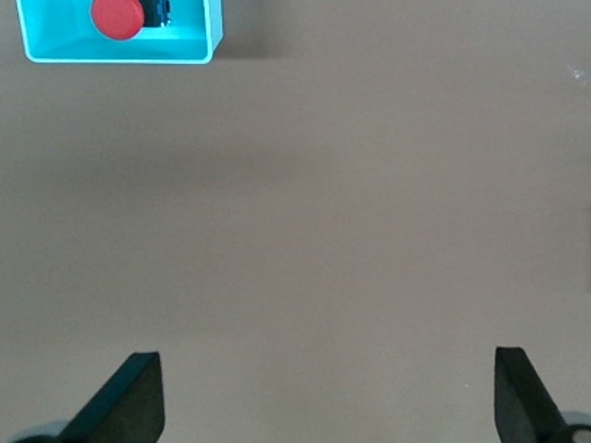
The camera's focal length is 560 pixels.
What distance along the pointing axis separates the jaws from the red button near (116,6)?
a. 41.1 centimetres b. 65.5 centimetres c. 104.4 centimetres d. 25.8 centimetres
d
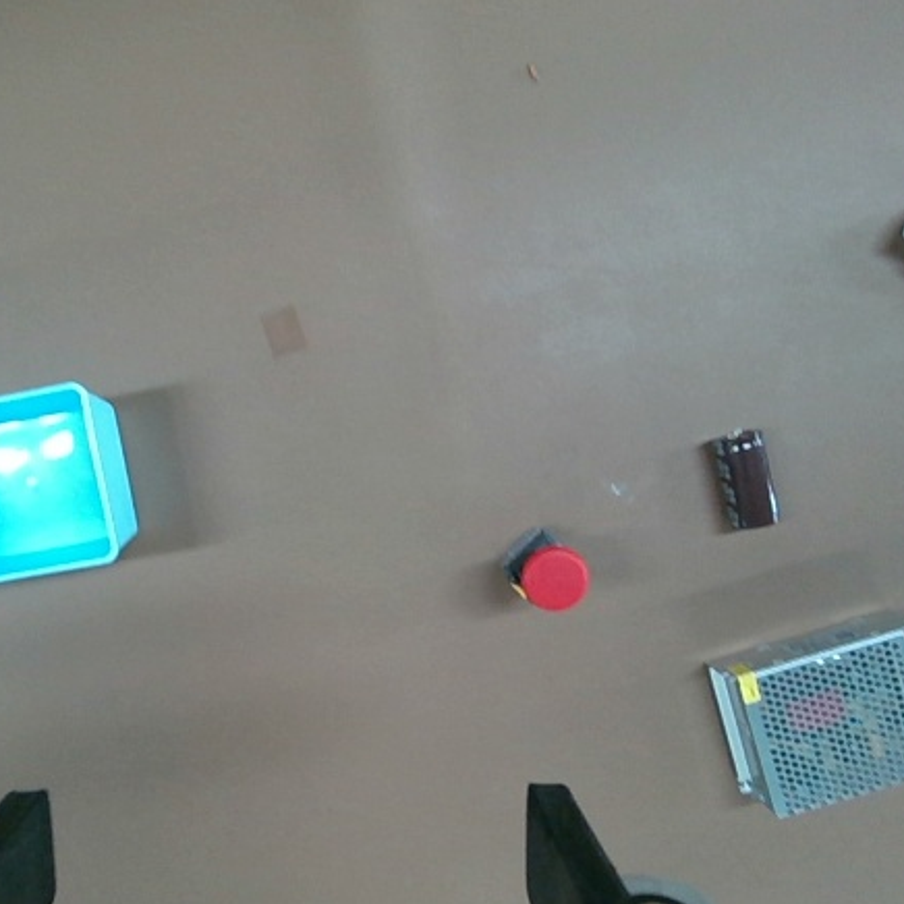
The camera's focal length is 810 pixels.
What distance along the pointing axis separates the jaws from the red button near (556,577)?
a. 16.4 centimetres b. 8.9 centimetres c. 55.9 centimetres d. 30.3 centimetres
d
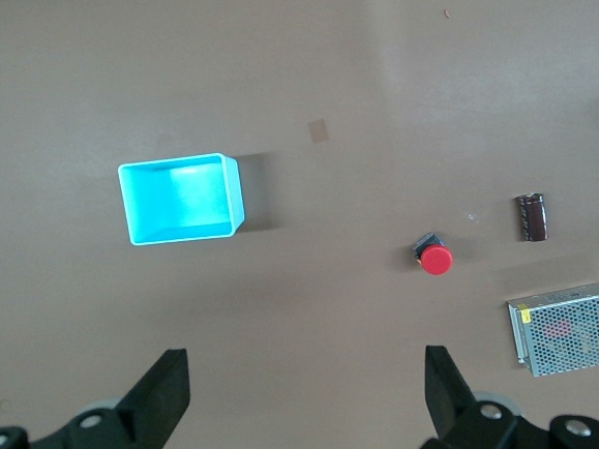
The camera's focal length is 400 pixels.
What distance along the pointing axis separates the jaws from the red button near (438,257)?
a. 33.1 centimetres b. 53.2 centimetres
a
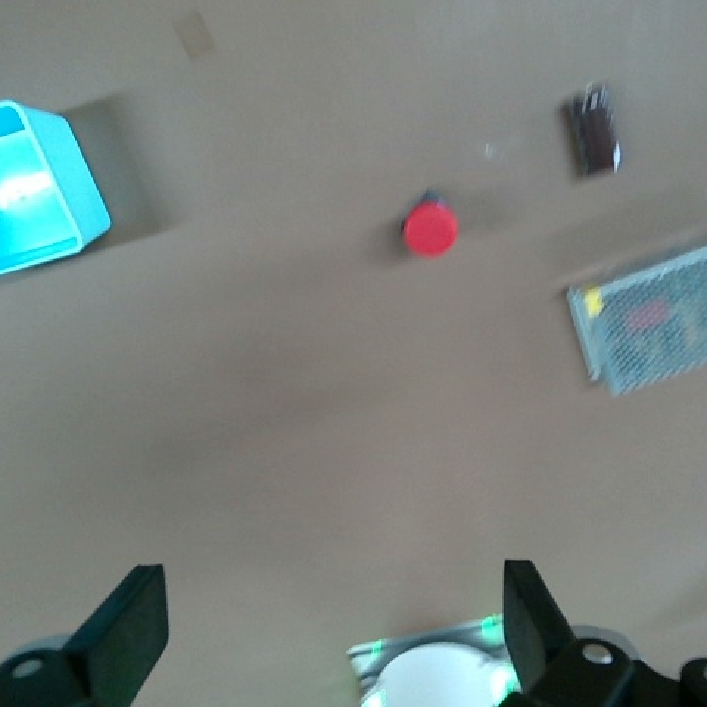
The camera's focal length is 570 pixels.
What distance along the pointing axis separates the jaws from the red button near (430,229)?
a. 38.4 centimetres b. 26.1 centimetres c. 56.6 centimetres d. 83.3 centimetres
b
